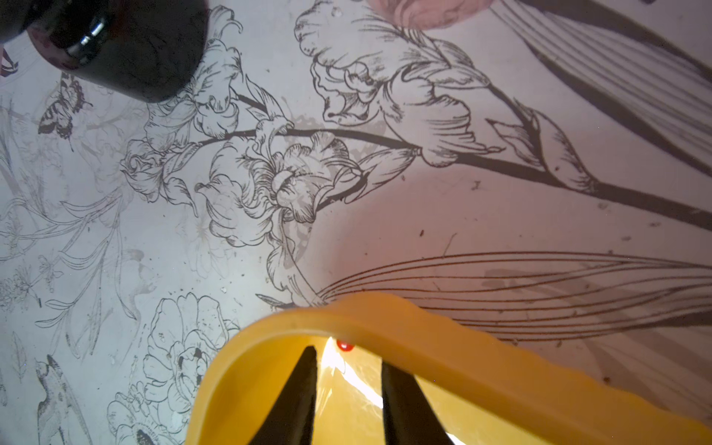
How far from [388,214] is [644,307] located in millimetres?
100

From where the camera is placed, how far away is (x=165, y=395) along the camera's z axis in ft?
0.602

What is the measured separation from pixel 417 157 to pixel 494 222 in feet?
0.144

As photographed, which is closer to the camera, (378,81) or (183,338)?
(378,81)

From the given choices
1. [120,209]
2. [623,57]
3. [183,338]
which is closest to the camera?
[623,57]

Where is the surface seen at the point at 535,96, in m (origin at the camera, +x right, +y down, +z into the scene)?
(0.077, -0.047, 0.104)

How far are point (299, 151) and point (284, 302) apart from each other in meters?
0.083

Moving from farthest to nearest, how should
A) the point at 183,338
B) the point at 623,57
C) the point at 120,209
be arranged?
the point at 120,209, the point at 183,338, the point at 623,57

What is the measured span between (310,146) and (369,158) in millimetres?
36

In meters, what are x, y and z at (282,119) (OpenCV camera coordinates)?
(-0.039, -0.054, 0.147)

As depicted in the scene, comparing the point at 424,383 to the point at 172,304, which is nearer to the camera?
the point at 424,383

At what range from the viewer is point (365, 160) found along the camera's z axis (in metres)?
0.129

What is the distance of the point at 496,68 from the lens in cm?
10.8

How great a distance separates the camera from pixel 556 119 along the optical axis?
0.101 m

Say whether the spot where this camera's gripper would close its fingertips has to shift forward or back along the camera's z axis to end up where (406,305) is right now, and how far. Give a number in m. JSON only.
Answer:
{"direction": "forward", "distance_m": 0.026}

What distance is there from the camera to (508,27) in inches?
4.21

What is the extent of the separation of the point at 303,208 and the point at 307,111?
0.051m

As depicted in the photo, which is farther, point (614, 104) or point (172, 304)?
point (172, 304)

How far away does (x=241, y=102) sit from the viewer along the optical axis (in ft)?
0.519

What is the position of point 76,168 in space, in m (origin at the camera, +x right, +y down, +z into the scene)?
(-0.247, -0.042, 0.225)

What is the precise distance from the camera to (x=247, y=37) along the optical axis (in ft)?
0.514

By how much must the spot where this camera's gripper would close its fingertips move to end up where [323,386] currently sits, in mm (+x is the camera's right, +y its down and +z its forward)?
(-15, 34, 39)

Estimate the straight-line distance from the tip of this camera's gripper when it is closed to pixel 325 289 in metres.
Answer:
0.047

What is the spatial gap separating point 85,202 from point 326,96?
0.242 metres

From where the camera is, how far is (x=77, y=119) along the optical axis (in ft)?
0.736

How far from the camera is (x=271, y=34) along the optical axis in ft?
0.492

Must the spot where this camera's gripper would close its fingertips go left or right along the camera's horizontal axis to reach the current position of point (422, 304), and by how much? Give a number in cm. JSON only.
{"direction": "right", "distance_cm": 3.4}
